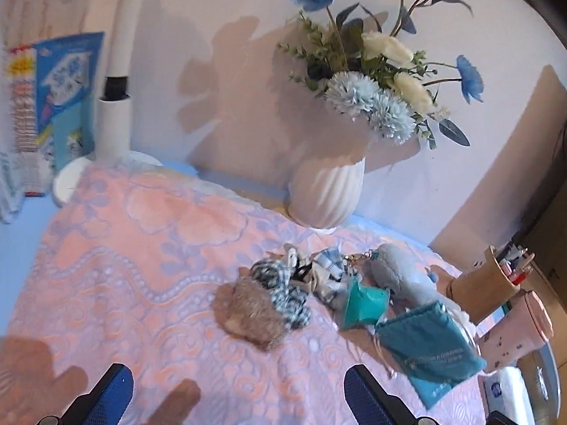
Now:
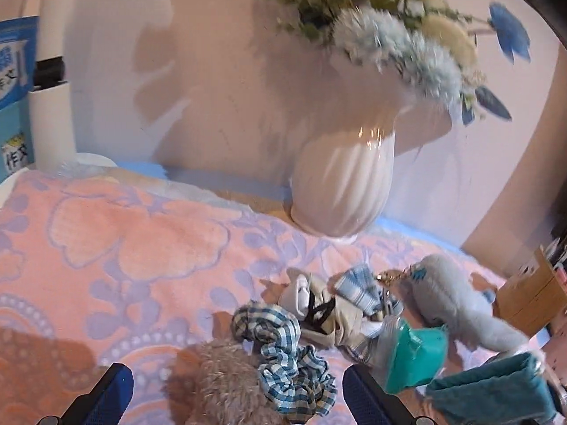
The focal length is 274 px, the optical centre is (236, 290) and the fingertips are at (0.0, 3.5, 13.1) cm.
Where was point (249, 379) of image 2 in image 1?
[263, 293]
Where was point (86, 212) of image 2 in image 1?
[150, 198]
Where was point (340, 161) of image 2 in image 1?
[324, 177]
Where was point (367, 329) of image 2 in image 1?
[333, 285]
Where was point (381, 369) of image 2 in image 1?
[341, 310]
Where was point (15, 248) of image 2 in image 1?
[100, 217]
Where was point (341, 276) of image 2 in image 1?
[319, 253]
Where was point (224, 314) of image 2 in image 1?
[245, 268]
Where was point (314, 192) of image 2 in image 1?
[305, 196]
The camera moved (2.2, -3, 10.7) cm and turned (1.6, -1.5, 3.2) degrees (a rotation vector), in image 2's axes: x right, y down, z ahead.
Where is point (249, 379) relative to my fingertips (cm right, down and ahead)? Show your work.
In image 1: (263, 293)
Lens distortion: small
Corrected for the turn = (263, 293) rotated by (-1.6, 1.5, -3.2) degrees = (271, 299)
Parallax in y = 299 - 379 = -80 px
Pixels from centre = 299 - 290 = 9 px
Depth = (focal length · move down - pixels from centre · move ahead) / parallax = (274 · (-3) - 9 · 10.7) / (-80) = (-822 - 96.3) / (-80) = -918.3 / (-80) = 11.5 cm
Right of the camera ≈ 0.6 cm
Down from the camera ≈ 3.9 cm
From the fingertips = (right, down, depth) - fingertips = (0.6, 3.9, 11.5) - (0.0, 3.5, 13.1) = (0.6, 0.4, -1.6) cm
If I closed now, would that point be between the fingertips? yes
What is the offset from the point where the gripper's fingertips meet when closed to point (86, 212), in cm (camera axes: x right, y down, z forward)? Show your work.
In image 1: (150, 198)
Lens distortion: too large to triangulate
Depth by eye ≈ 18.3 cm
Right of the camera ≈ -11.6 cm
Down from the camera ≈ -6.0 cm
From the fingertips = (right, down, depth) - fingertips = (-11.6, -6.0, 18.3) - (0.0, 3.5, 13.1) = (-11.6, -9.5, 5.2) cm
If I closed now, would that point be between the fingertips? no
